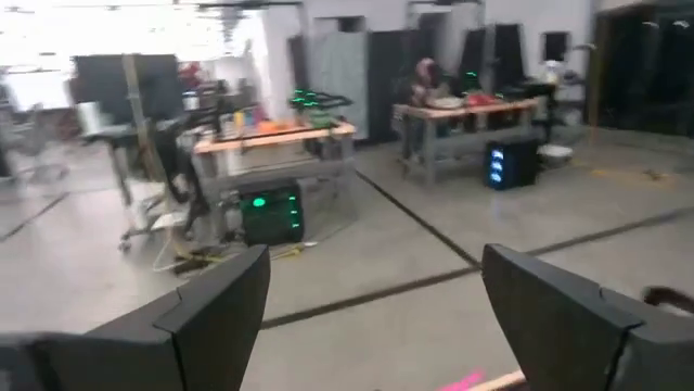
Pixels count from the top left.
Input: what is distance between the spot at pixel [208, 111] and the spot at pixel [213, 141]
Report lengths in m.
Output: 0.489
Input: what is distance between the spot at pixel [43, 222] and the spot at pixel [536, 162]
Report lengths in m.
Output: 5.258
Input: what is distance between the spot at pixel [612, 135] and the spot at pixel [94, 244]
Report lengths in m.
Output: 6.767
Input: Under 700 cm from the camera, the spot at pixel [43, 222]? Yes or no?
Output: Yes.
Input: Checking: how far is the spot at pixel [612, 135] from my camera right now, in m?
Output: 5.260
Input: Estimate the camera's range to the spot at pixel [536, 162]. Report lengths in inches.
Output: 143.7
